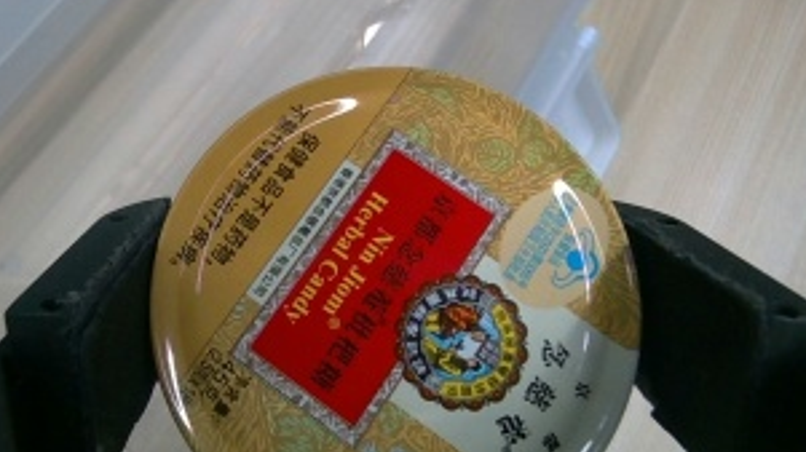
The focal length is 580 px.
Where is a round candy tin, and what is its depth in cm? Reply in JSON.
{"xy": [397, 300], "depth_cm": 7.7}
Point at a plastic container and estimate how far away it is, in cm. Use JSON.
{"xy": [30, 30], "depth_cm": 29.2}
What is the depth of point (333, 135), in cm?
8.2
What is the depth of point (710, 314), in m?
0.073
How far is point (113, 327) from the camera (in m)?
0.073
